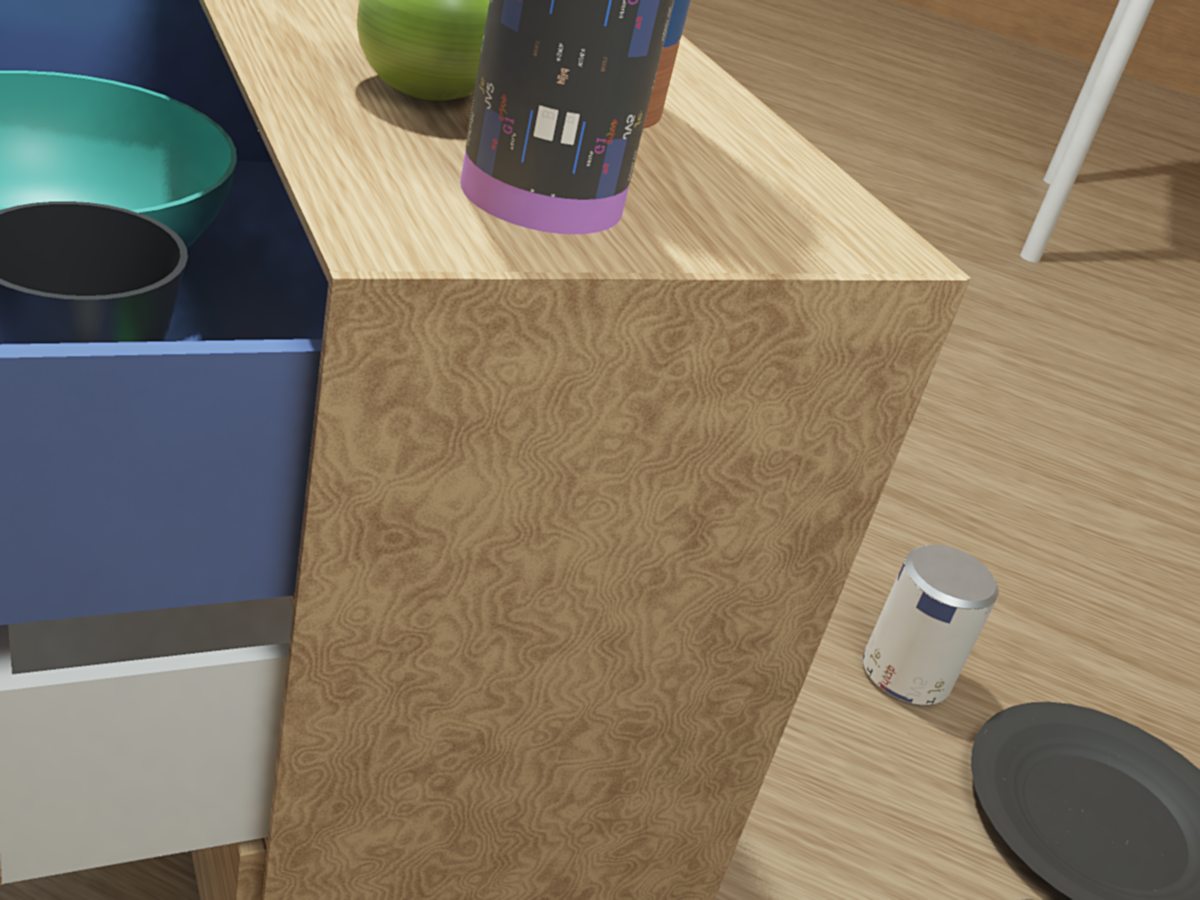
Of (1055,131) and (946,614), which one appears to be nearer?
(946,614)

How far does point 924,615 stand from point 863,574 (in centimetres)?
17.8

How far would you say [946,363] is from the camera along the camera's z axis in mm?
1548

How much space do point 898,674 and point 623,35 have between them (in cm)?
67.3

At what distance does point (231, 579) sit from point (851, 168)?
1687 mm

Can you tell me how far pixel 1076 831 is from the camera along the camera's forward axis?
95.2cm

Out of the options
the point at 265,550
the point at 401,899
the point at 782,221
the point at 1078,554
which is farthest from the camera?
the point at 1078,554

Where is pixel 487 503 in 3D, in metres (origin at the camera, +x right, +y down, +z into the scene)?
(-0.046, 0.022, 0.534)

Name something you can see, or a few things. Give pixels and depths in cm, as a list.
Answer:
- can [930,624]: 98.7 cm
- plate [1091,802]: 98.0 cm

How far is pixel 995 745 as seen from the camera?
3.265 ft

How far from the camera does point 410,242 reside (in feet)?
1.579

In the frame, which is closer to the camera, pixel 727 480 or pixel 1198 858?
pixel 727 480

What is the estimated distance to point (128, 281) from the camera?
62.1 cm

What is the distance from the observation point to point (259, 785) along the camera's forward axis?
596 millimetres

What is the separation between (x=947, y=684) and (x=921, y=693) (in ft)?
0.072

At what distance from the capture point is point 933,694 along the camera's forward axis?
102.5 cm

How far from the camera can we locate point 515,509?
0.542 m

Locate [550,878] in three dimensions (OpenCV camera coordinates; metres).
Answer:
(-0.027, 0.234, 0.714)
